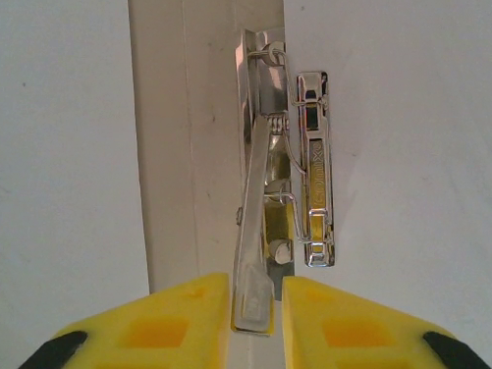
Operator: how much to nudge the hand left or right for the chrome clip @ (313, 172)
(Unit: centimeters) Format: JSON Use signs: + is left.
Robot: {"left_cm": -2.0}
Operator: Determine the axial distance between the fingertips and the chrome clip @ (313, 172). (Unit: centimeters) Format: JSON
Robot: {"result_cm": 5.2}
